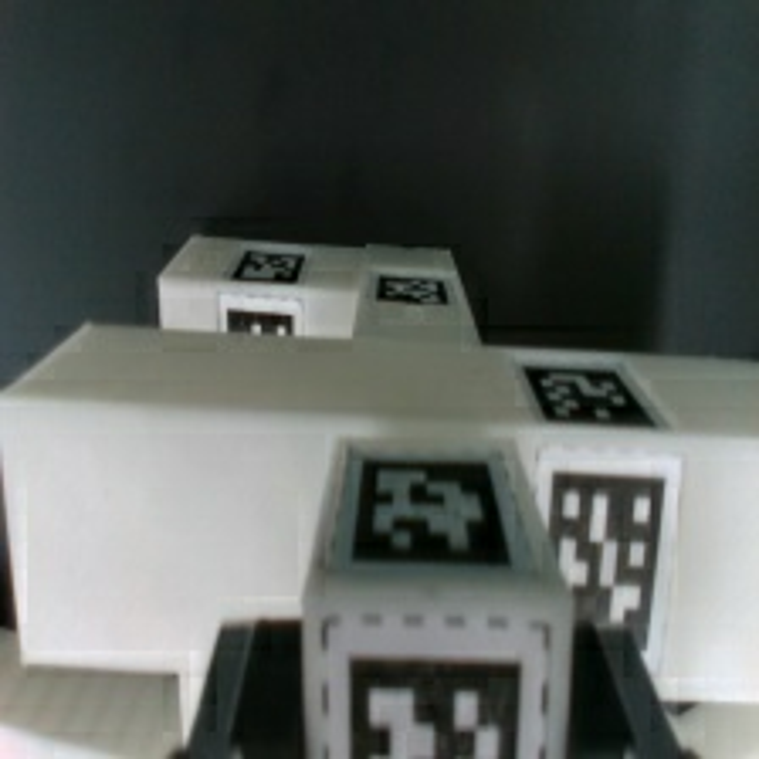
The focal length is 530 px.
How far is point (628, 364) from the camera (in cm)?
11.7
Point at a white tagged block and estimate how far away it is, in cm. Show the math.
Position in the image: (438, 611)
Edges: (306, 601), (570, 601)
Apparent size = 570 - 306 = 264 px
True size: about 3.0 cm
Distance = focal length * true size / apparent size = 530 * 3.0 / 264 = 6.0 cm
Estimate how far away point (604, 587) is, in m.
0.099
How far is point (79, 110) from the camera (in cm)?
18.2
